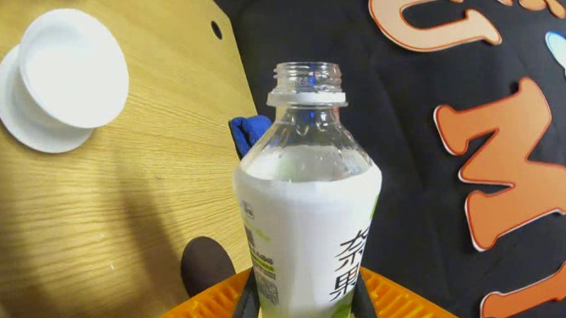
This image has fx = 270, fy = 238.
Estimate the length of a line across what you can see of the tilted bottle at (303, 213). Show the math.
Real size: about 4.9 cm
Edge pixels: (238, 199), (369, 228)
Size in pixels = sqrt((369 - 238)^2 + (228 - 199)^2) = 134 px
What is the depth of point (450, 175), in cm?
47.3
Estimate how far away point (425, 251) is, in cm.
46.3
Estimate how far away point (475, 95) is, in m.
0.476
